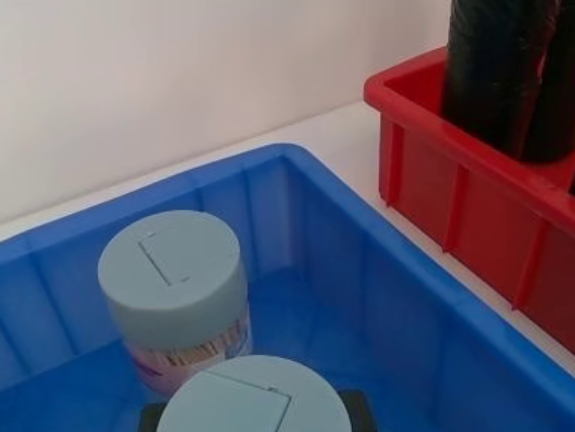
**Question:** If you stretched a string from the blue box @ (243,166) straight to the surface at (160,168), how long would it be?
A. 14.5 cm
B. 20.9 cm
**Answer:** A

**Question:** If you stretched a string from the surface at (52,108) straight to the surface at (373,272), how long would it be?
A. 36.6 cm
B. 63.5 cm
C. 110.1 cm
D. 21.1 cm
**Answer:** D

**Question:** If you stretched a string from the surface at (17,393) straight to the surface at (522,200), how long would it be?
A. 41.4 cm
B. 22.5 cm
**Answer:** B

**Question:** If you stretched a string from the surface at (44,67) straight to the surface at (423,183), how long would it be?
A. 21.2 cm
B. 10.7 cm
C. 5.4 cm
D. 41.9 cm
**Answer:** A

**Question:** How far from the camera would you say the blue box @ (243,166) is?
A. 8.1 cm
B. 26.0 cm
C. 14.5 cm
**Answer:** B

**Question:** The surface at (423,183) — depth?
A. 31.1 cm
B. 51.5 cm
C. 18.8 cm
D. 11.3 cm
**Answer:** A

